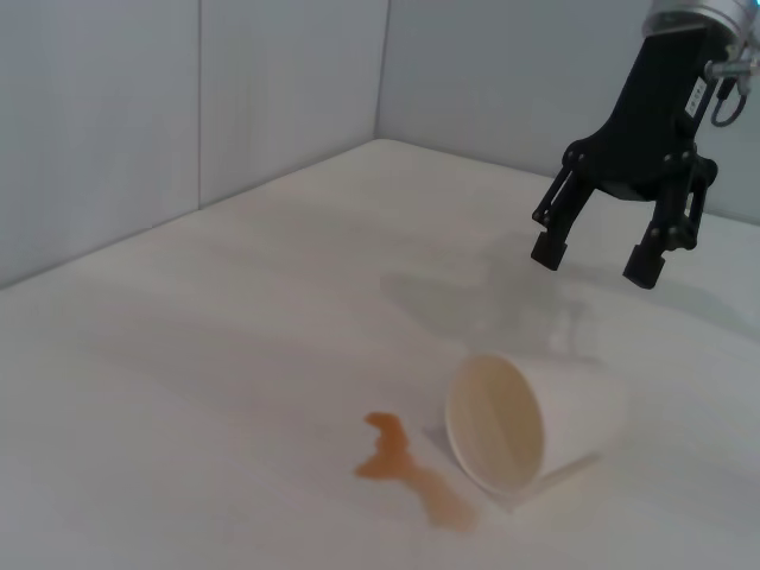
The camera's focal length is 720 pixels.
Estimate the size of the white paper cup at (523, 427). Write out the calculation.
True size ≈ 10.2 cm
Edges: (446, 419), (616, 437)
Size in pixels = √((616 - 446)² + (437 - 419)²) = 171 px
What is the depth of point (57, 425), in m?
0.389
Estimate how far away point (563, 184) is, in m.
0.463
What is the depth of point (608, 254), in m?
0.700
